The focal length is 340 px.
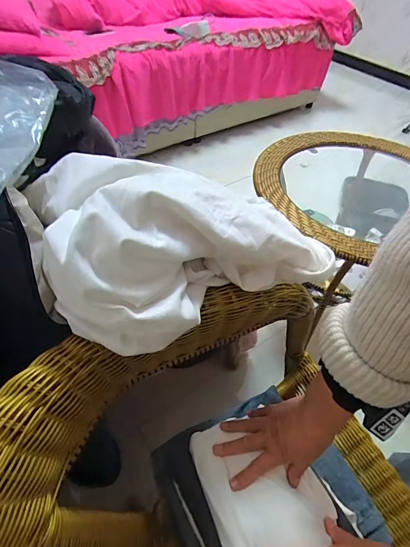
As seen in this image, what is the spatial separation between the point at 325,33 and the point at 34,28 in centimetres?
161.3

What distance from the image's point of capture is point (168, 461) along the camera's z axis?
1.800 feet

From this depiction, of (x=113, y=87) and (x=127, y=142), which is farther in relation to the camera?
(x=127, y=142)

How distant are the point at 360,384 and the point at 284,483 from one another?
0.208 meters

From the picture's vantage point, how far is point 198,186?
1.295 feet

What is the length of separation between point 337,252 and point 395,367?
0.381 m

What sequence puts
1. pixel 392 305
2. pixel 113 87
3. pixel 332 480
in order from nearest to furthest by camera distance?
pixel 392 305 → pixel 332 480 → pixel 113 87

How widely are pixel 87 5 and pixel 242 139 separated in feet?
3.691

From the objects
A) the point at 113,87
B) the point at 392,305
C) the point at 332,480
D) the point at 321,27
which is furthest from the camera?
the point at 321,27

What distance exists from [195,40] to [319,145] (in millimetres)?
1050

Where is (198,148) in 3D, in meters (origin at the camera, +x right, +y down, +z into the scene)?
(-0.043, -0.797, 2.158)

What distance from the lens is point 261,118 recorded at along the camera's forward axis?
2.311 m

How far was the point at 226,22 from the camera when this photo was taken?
1.818 meters

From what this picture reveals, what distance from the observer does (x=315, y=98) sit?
247.3cm

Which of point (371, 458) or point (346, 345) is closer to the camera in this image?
point (346, 345)

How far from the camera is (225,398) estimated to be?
3.659ft

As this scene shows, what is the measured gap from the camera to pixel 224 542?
410 mm

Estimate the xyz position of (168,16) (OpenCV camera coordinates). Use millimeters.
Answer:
(-192, -1351, 1785)

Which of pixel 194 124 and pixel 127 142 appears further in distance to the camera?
pixel 194 124

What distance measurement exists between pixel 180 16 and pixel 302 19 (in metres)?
0.696

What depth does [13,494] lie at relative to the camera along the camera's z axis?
26.2 cm

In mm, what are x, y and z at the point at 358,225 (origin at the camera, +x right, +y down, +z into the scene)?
(624, -196, 1383)

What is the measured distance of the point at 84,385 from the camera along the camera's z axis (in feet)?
1.073
